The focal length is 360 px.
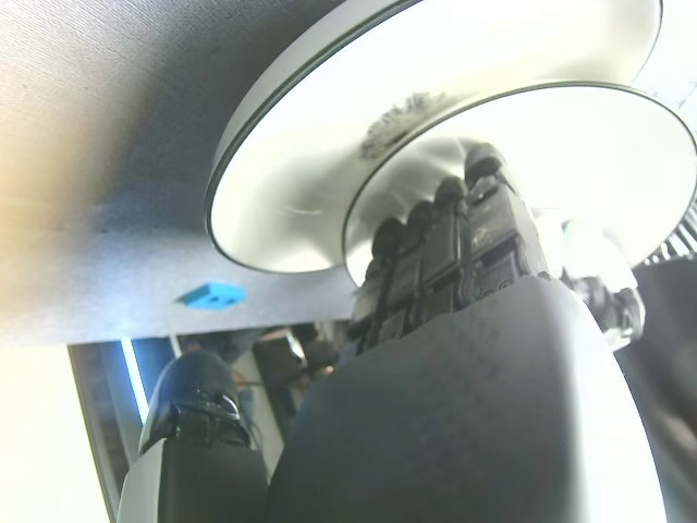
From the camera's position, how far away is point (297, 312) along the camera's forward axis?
1.406 ft

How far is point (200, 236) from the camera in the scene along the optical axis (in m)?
0.181

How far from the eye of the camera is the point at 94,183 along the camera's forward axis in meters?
0.119

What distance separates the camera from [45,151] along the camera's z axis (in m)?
0.100

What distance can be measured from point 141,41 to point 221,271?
16.3cm

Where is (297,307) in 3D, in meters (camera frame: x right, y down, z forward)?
(-0.086, 0.034, 0.409)

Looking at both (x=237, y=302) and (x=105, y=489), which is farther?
(x=105, y=489)

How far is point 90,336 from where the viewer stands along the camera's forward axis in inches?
9.49

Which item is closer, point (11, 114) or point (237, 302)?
point (11, 114)

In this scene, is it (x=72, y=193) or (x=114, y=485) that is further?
(x=114, y=485)

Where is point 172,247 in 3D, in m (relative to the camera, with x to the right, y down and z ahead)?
(-0.100, -0.015, 0.179)

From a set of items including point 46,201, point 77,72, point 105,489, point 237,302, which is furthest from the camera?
point 105,489

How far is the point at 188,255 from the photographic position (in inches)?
7.63

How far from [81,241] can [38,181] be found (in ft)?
0.137

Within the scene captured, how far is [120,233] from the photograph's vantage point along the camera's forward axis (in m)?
0.151

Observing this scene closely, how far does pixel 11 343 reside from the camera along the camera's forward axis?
0.204m

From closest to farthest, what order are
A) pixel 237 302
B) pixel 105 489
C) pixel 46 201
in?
pixel 46 201
pixel 237 302
pixel 105 489

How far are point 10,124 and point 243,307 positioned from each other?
246 millimetres

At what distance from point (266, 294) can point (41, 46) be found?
0.814 ft

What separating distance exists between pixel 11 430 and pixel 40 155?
0.422 meters

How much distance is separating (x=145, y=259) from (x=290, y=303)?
0.205m

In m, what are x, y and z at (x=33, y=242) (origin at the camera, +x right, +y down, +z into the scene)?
(-0.128, -0.014, 0.133)

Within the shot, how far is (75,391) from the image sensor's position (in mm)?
405
